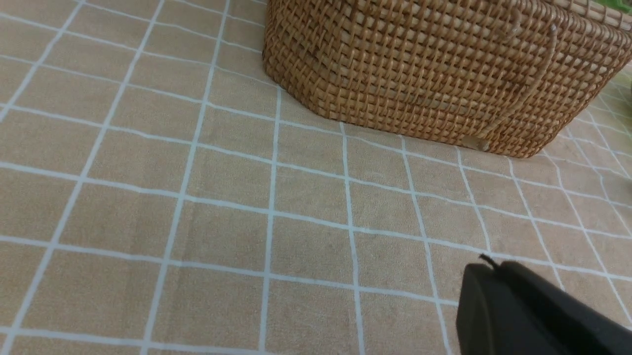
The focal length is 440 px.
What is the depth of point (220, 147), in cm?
27.7
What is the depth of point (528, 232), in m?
0.329
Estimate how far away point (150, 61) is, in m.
0.310
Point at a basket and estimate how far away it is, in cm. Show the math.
Position in the image: (466, 73)
Edges: (272, 78), (610, 78)
Size in pixels = 610 - 272 = 338 px
Actual size ≈ 23.7 cm
Depth = focal length * actual size / size in pixels = 440 * 23.7 / 338 = 30.9 cm
